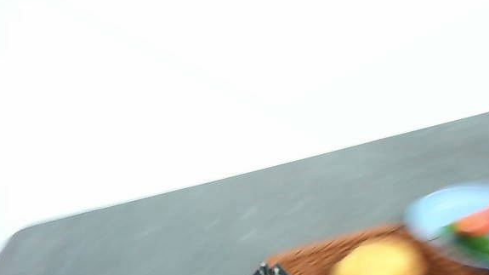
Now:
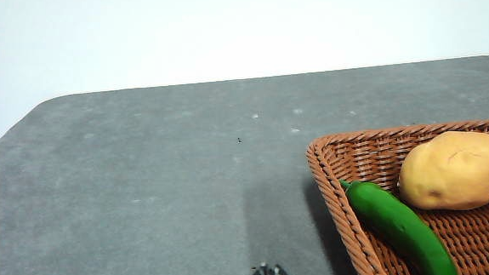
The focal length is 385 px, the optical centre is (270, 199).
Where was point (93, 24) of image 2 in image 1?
[56, 161]
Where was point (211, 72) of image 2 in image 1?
[168, 184]
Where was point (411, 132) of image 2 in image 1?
[335, 244]
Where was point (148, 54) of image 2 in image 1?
[109, 178]
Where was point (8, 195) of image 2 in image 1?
out of view
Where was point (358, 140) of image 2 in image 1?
[296, 256]
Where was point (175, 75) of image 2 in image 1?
[136, 191]
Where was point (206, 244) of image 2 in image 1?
out of view
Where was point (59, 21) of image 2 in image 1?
[25, 163]
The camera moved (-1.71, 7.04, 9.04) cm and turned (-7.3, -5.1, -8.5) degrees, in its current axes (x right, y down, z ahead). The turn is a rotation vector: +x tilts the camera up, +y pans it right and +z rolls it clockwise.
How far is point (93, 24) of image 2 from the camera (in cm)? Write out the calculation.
In image 1: (56, 161)
Lens distortion: small
With the camera's turn undone = (56, 161) rotated by (7.3, 5.1, 8.5) degrees = (105, 85)
Parallax in y = 85 - 24 = 61 px
Pixels from centre = 85 - 199 = -114 px
Depth = (focal length × move down - pixels from centre × move ahead) / parallax = (385 × 7.04 - (-114) × 9.04) / 61 = (2710.4 - (-1030.56)) / 61 = 3740.96 / 61 = 61.3 cm
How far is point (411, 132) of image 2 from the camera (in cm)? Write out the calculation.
In image 1: (335, 244)
Lens distortion: small
With the camera's turn undone = (335, 244) rotated by (7.3, 5.1, 8.5) degrees = (366, 207)
Parallax in y = 207 - 132 = 75 px
Pixels from centre = 207 - 199 = 8 px
Depth = (focal length × move down - pixels from centre × move ahead) / parallax = (385 × 7.04 - 8 × 9.04) / 75 = (2710.4 - 72.32) / 75 = 2638.08 / 75 = 35.2 cm
